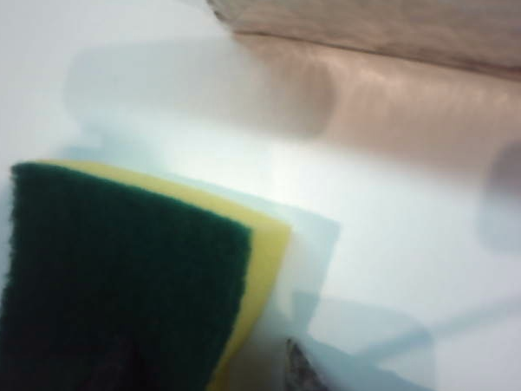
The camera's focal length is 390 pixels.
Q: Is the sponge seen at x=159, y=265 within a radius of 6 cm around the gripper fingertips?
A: yes
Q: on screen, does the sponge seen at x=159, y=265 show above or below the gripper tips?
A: above
